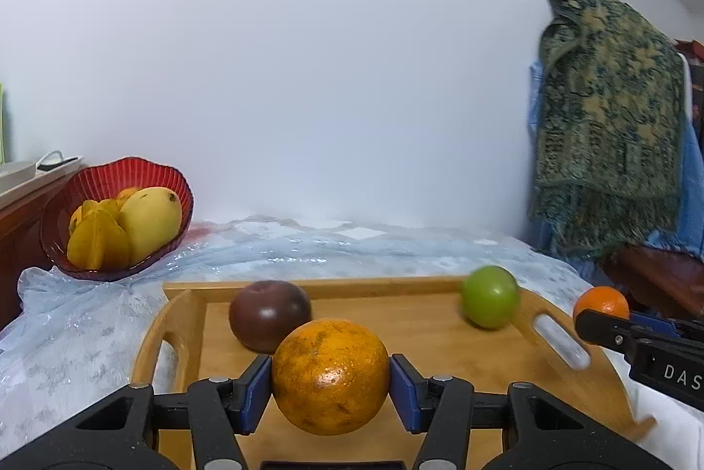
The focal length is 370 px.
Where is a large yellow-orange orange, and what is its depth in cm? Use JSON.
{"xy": [330, 368], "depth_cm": 13.1}
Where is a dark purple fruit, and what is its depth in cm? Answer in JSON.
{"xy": [267, 310], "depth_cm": 26.5}
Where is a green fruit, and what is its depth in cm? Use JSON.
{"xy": [491, 290], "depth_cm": 30.9}
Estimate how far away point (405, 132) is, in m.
0.655
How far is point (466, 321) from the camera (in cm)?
33.8
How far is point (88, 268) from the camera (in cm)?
35.2
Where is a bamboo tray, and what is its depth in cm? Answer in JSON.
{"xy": [414, 315], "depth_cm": 34.5}
